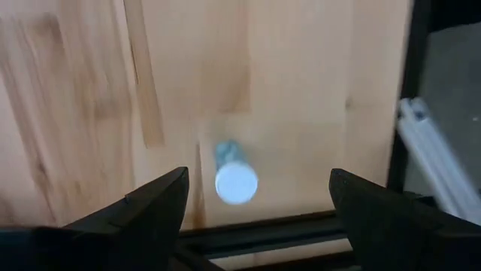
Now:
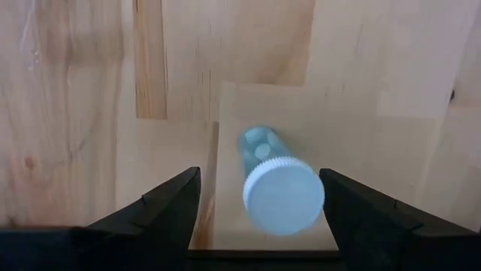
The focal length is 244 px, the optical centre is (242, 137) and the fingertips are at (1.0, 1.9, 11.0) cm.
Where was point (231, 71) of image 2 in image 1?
[201, 108]
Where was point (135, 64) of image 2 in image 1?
[140, 114]
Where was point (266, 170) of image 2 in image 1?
[224, 170]
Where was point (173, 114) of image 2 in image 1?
[169, 142]
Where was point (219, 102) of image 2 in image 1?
[197, 130]
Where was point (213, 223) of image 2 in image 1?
[204, 208]
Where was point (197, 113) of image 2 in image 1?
[184, 139]
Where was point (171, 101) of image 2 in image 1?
[166, 134]
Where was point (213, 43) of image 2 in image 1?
[188, 94]
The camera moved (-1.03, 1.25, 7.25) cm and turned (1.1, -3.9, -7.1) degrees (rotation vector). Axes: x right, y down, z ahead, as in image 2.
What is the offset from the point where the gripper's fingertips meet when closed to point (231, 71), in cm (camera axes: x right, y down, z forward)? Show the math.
In image 1: (201, 108)
Lens distortion: small
Without the rotation = (201, 108) rotated by (-1.1, 3.9, 7.1) degrees = (221, 109)
Parallax in y = 109 - 71 = 38 px
Pixels from centre = 109 - 137 = -28 px
Depth = (focal length * move down - pixels from centre * move ahead) / parallax = (244 * 1.25 - (-28) * 7.25) / 38 = (305 - (-203)) / 38 = 508 / 38 = 13.4 cm
Right of the camera = (x - centre x) * depth / focal length = (231 - 242) * 13.4 / 244 = -0.6 cm
Down from the camera = (y - centre y) * depth / focal length = (71 - 137) * 13.4 / 244 = -3.6 cm
From the fingertips = (right, down, depth) - fingertips = (-0.6, -3.6, 13.4) - (1.0, 1.9, 11.0) = (-1.6, -5.5, 2.4) cm
Between the fingers? no
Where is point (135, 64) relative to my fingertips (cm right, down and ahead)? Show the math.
In image 1: (140, 114)
Lens distortion: small
Without the rotation = (140, 114) rotated by (-1.1, 3.9, 7.1) degrees = (162, 108)
Parallax in y = 108 - 64 = 44 px
Pixels from centre = 108 - 137 = -29 px
Depth = (focal length * move down - pixels from centre * move ahead) / parallax = (244 * 1.25 - (-29) * 7.25) / 44 = (305 - (-210.25)) / 44 = 515.25 / 44 = 11.7 cm
Right of the camera = (x - centre x) * depth / focal length = (135 - 242) * 11.7 / 244 = -5.1 cm
Down from the camera = (y - centre y) * depth / focal length = (64 - 137) * 11.7 / 244 = -3.5 cm
From the fingertips = (right, down, depth) - fingertips = (-5.1, -3.5, 11.7) - (1.0, 1.9, 11.0) = (-6.1, -5.4, 0.7) cm
Between the fingers? no
